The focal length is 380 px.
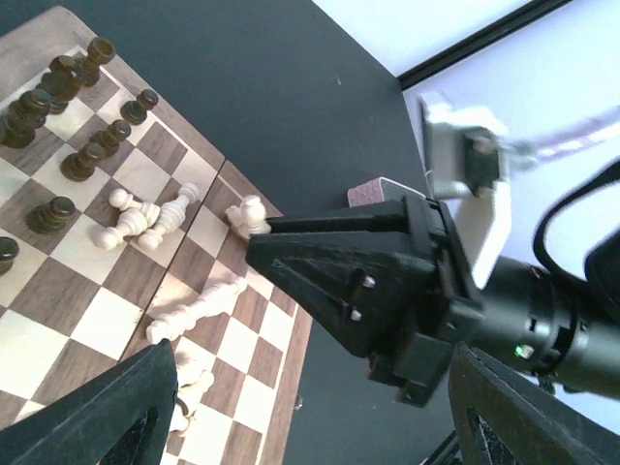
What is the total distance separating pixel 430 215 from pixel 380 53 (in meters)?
0.744

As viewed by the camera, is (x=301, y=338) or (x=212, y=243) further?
(x=301, y=338)

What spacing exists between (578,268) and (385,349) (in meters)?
0.688

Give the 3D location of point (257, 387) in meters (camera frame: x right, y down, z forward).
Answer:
(-0.039, 0.110, 0.273)

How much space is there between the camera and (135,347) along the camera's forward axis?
0.212 m

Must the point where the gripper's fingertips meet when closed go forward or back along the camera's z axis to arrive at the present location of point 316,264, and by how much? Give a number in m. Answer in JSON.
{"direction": "forward", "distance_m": 0.096}

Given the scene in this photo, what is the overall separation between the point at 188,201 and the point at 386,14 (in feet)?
2.142

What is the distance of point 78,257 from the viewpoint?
202 millimetres

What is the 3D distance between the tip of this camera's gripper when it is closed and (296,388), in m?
0.228

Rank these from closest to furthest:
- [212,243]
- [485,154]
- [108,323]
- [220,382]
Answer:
[485,154]
[108,323]
[220,382]
[212,243]

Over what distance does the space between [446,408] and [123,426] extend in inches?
23.76

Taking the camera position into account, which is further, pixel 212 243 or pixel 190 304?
pixel 212 243

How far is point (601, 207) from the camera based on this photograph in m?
0.679

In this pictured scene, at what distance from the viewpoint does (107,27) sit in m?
0.287

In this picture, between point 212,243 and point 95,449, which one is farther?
point 212,243

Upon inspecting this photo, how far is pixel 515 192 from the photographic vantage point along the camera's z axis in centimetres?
76.6

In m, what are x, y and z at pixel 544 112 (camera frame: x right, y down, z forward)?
(0.464, -0.243, 0.746)

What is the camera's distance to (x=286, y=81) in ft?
1.561

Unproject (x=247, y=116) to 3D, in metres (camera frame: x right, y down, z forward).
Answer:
(-0.066, -0.123, 0.393)

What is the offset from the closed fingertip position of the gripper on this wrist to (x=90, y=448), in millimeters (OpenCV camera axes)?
(-36, 1, -35)

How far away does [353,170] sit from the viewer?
1.817ft

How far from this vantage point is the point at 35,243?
0.189 m

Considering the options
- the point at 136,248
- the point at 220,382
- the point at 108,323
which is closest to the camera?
the point at 108,323

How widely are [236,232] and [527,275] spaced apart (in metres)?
0.202

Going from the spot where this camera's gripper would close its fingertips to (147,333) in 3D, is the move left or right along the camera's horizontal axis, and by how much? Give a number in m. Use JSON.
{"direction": "left", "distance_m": 0.092}

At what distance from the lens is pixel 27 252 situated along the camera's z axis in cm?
18.5

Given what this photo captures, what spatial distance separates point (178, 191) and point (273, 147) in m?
0.169
